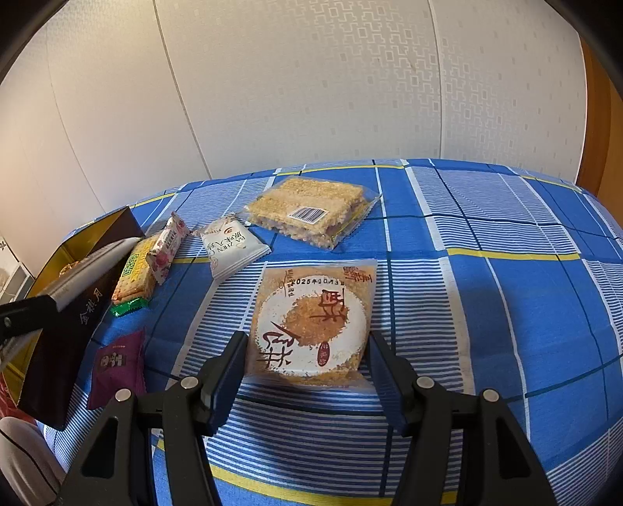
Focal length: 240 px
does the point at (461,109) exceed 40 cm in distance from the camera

no

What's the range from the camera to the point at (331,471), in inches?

3.1 in

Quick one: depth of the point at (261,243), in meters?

0.196 m

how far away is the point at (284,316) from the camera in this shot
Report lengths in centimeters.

12.0 cm

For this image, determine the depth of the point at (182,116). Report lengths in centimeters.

29.8 cm

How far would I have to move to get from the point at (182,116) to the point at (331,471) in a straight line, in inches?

18.4 in

